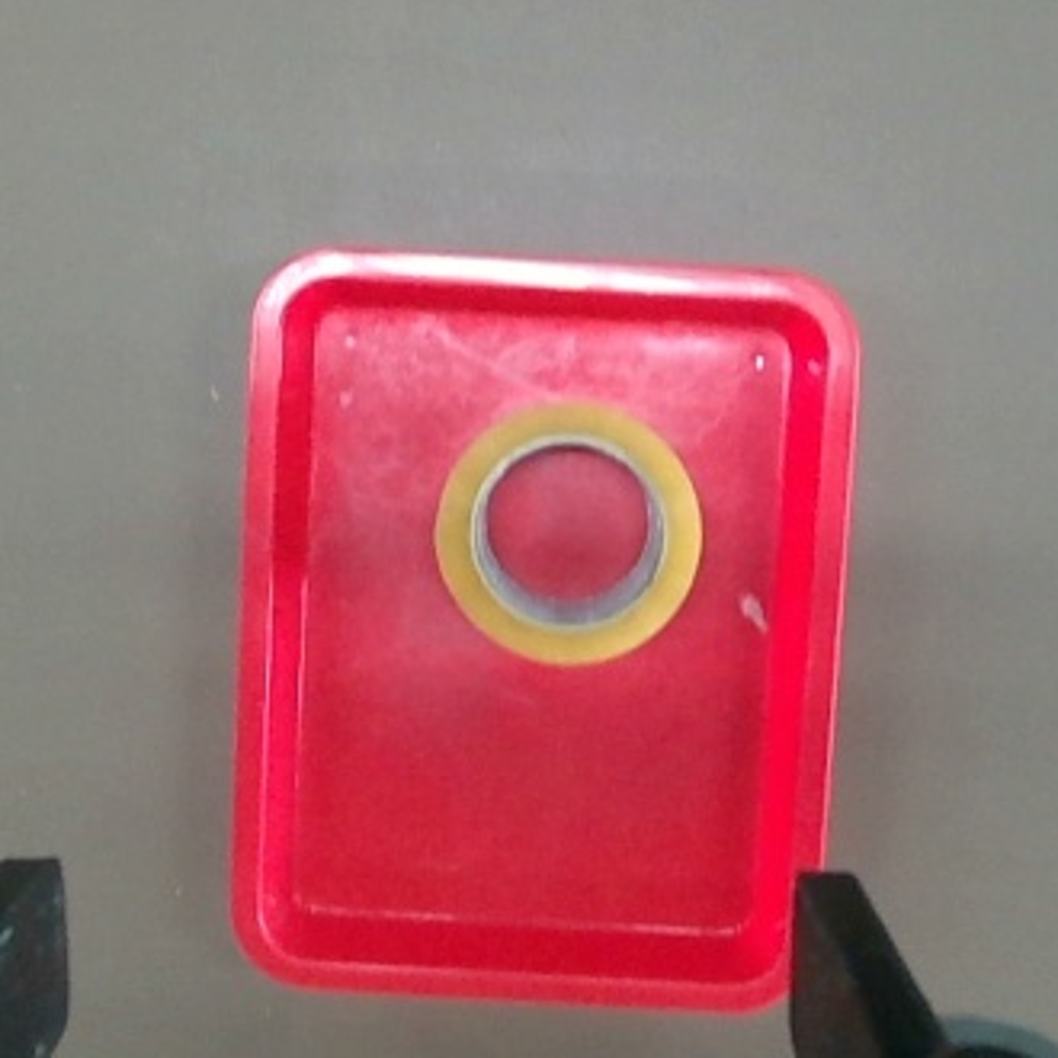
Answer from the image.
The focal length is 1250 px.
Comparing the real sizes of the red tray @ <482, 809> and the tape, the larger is the red tray.
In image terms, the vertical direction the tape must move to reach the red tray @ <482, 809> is down.
